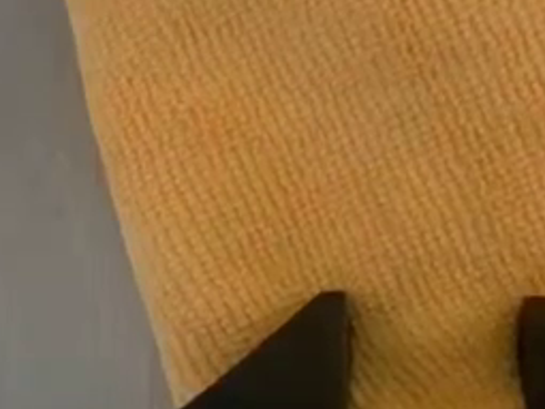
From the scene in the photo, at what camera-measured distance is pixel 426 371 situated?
0.104 metres

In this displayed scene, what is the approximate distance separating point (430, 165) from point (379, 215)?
1.2cm

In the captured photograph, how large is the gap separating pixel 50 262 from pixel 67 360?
1.6 cm

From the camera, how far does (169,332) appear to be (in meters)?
0.106

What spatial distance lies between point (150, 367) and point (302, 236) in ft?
0.099

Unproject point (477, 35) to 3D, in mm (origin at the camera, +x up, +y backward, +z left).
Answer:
(29, -117, -35)

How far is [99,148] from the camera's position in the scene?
120 mm

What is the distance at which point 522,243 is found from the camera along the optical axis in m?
0.108

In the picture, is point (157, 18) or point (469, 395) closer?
point (469, 395)

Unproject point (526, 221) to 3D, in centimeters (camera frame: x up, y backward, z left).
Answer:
(-0.3, -10.9, -4.1)

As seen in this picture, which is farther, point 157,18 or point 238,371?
point 157,18

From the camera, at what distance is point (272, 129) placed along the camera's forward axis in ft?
0.378

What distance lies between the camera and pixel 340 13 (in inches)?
4.73

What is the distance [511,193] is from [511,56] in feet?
0.079

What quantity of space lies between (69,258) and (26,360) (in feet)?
0.054

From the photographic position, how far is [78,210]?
0.382ft

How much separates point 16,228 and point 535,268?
0.273 ft

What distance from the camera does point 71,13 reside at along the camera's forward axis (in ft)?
0.414

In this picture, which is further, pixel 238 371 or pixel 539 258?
pixel 539 258

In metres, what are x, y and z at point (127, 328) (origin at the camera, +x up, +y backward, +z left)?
(-0.019, -0.108, 0.022)

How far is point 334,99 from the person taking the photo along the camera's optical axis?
0.117 meters
